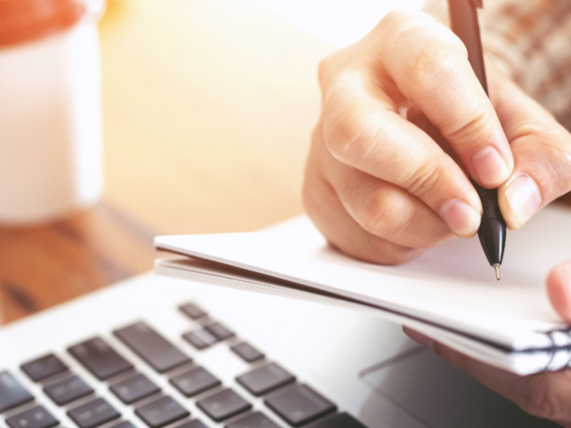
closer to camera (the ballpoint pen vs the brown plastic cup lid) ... The ballpoint pen
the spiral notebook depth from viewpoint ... 41.5 centimeters
